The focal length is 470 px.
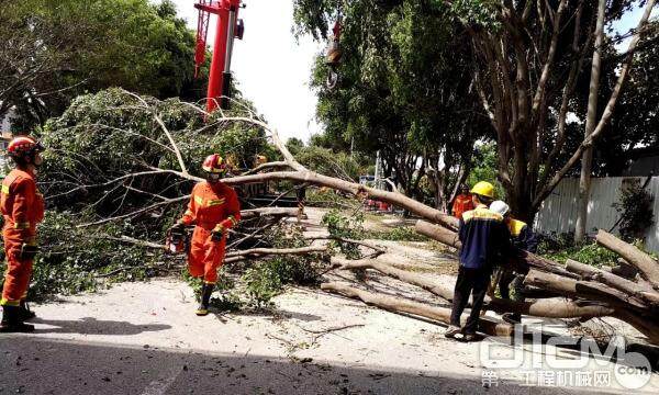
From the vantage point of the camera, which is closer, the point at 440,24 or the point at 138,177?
the point at 138,177

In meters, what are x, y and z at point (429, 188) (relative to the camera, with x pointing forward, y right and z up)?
(24.17, 5.16, 0.48)

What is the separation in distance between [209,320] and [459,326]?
257 cm

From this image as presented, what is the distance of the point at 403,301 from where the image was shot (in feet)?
18.1

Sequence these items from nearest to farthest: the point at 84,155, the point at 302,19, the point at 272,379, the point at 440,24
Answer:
the point at 272,379, the point at 84,155, the point at 440,24, the point at 302,19

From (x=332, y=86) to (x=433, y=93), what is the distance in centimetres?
269

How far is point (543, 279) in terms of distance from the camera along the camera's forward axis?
4332mm

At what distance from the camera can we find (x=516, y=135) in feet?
31.4

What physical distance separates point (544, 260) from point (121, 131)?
6.21 metres

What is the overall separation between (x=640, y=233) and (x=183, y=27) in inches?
873

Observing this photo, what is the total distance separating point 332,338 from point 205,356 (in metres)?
1.27

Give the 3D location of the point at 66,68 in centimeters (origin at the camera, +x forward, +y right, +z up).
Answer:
(1616, -903, 443)

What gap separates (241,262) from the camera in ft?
23.3

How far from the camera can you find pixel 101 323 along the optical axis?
177 inches

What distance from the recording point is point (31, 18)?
14.8 meters

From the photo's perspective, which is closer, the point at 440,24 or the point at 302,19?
the point at 440,24

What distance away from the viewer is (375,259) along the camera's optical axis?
6250 millimetres

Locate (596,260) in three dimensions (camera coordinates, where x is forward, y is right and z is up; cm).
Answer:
(955, 542, -128)

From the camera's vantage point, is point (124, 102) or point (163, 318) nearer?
point (163, 318)

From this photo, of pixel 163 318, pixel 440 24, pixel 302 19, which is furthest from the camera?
pixel 302 19

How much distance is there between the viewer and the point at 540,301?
15.5ft

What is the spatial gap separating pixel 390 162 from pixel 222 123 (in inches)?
677

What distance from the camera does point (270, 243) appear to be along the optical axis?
24.1ft
